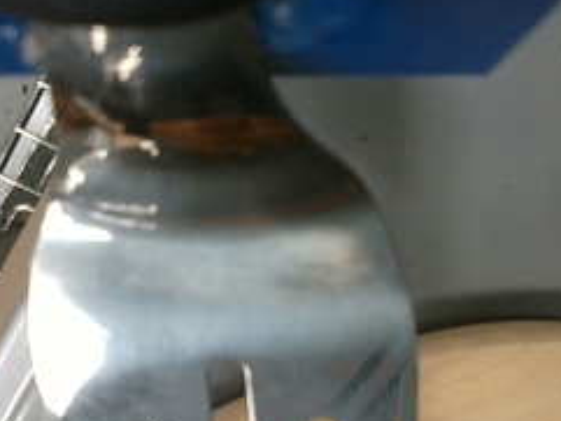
How far away does the point at (24, 263) sit from the point where this was shot in inches? A rough figure will do. Digits only. Answer: 6
What is the distance between the camera and the point at (501, 140) in inches? A rough figure will do. Digits only. Answer: 5
Work out how far the point at (462, 268) is from the camera's viewpoint. I need it in inches. A rough figure will do. Digits only. Answer: 6
How far is it from the point at (10, 331) over to the point at (501, 140) in inches? A rough figure will do. Digits only. Answer: 4
